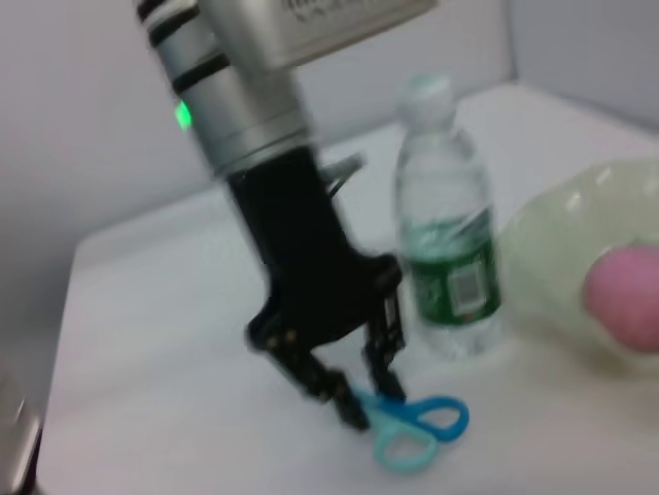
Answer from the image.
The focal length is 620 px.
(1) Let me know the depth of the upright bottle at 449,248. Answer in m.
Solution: 0.38 m
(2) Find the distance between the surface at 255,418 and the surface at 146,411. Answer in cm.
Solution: 9 cm
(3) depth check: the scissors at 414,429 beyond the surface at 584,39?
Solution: No
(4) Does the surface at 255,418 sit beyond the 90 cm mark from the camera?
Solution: No
